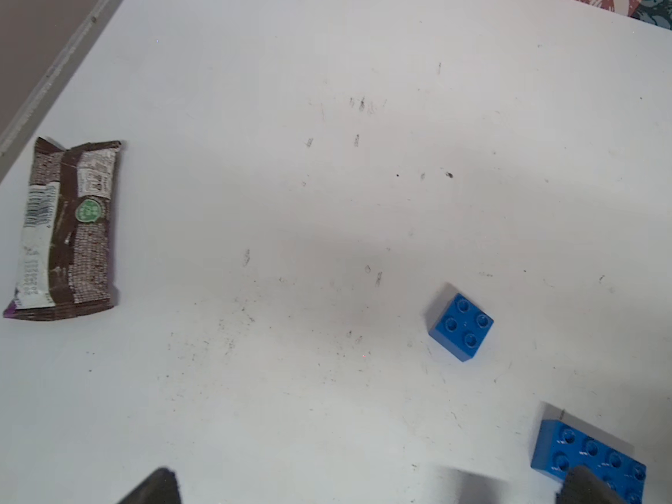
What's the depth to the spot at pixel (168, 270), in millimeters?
~288 mm
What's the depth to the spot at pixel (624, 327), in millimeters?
~286 mm
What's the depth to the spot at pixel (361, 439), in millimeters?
~252 mm
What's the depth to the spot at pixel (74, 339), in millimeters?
~269 mm
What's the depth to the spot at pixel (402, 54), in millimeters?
~377 mm
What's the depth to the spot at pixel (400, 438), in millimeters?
~252 mm
